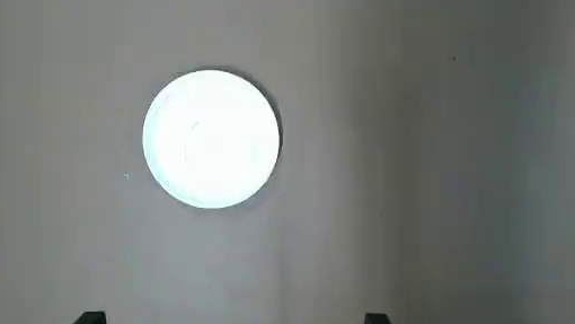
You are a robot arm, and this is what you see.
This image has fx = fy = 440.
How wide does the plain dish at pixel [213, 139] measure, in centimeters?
Around 18.8cm, I'd say.
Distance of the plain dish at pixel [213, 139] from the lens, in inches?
Around 23.4in.
